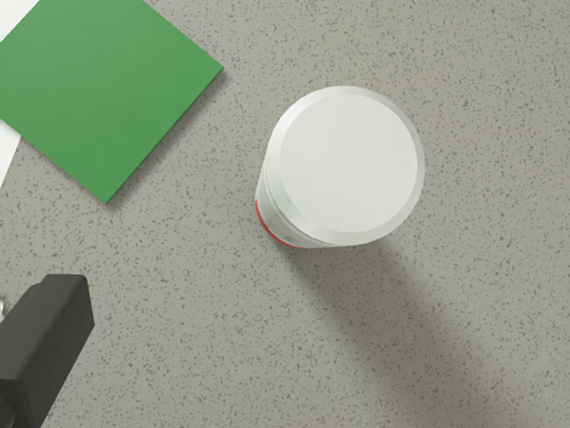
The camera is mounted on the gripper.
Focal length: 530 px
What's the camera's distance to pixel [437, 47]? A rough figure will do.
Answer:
I'd say 32 cm.
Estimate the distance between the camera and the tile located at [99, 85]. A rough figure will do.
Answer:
Estimated at 30 cm.
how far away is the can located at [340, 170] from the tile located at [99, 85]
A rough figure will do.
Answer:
It's about 18 cm.
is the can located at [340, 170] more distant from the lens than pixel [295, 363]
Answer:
no
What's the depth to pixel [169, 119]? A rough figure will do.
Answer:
It's roughly 30 cm from the lens.
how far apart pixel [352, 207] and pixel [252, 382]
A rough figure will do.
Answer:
My estimate is 16 cm.
